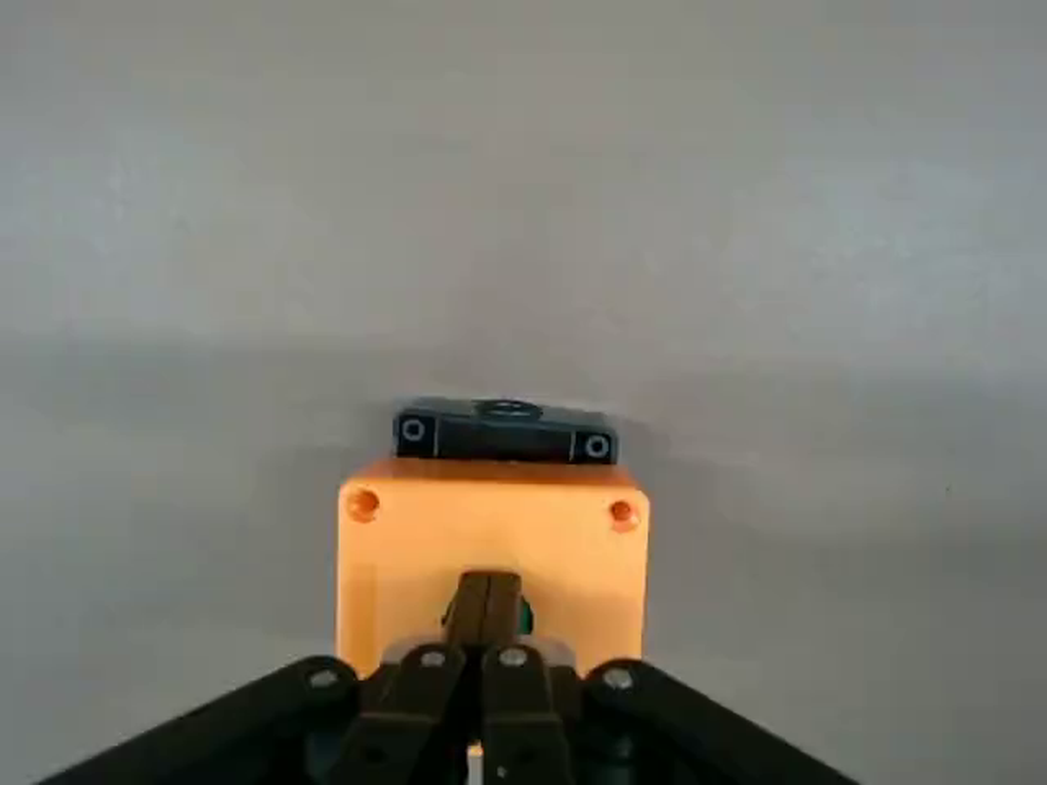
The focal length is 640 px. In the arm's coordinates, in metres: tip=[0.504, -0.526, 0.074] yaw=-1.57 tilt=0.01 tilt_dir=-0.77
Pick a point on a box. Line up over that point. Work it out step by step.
Box: at (491, 524)
Spot straight below the gripper: (505, 517)
Error right in the picture ~ -0.001 m
Error up in the picture ~ 0.018 m
Picture right, in the arm's axes = (cos(yaw), sin(yaw)) = (cos(-1.57), sin(-1.57)) = (0.001, -1.000)
Picture up, in the arm's axes = (-sin(yaw), cos(yaw)) = (1.000, 0.001)
Move = error right * picture right + error up * picture up = -0.001 * (0.001, -1.000) + 0.018 * (1.000, 0.001) = (0.018, 0.001) m
New position = tip + move = (0.504, -0.526) + (0.018, 0.001) = (0.522, -0.525) m
Distance to move = sqrt(0.018**2 + 0.001**2) = 0.018 m
Lined up before the move (within 0.02 m)? 0.018 < 0.02, so yes
